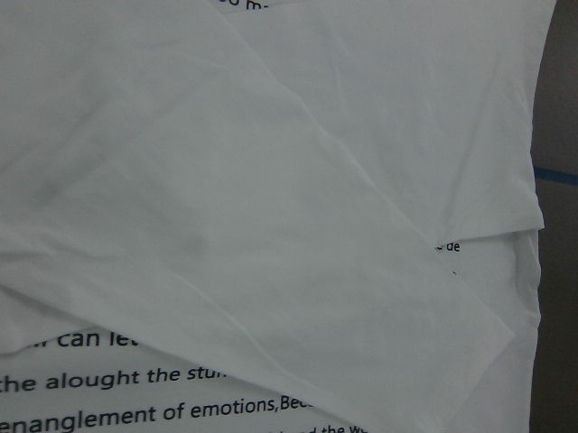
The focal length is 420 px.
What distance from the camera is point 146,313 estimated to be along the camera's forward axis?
0.227 meters

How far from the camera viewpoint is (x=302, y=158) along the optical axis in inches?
10.68

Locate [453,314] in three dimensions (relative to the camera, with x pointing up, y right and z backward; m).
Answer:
(-0.074, 0.126, -0.323)

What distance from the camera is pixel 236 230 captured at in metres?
0.250

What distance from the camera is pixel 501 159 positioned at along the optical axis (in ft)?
1.141

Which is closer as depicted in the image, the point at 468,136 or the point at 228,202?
the point at 228,202

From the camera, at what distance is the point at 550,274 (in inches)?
15.18

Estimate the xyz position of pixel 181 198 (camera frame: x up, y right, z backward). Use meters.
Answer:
(0.011, -0.061, -0.237)

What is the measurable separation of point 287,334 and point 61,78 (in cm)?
19.0

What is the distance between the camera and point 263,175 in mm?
259

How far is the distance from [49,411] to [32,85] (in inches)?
6.40

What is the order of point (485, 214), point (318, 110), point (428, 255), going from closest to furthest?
1. point (318, 110)
2. point (428, 255)
3. point (485, 214)

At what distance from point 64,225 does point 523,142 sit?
1.162 ft

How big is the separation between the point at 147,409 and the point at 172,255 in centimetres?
8.5

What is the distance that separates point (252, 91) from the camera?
257mm

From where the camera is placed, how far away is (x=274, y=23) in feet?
0.869

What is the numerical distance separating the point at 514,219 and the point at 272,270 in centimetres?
21.7

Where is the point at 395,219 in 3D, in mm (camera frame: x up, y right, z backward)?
(-1, 76, -301)

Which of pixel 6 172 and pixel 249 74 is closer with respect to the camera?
pixel 6 172

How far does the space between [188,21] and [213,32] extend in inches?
0.60

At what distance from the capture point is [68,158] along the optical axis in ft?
0.699

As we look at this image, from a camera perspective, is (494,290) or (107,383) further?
(494,290)

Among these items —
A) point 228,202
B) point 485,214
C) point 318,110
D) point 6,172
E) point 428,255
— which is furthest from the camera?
point 485,214
